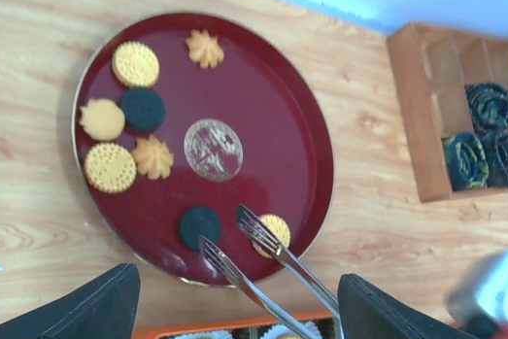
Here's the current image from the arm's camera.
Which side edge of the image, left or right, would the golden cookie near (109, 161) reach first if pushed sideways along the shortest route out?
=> left
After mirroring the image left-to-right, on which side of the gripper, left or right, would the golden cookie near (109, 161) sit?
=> right
